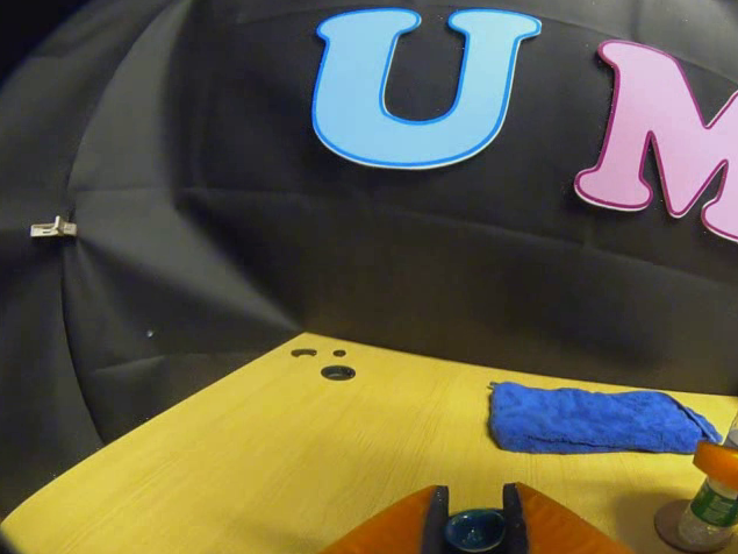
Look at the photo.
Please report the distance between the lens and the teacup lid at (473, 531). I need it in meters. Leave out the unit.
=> 0.097
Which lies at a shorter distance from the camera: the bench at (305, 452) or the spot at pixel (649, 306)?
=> bench at (305, 452)
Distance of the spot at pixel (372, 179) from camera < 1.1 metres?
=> Yes
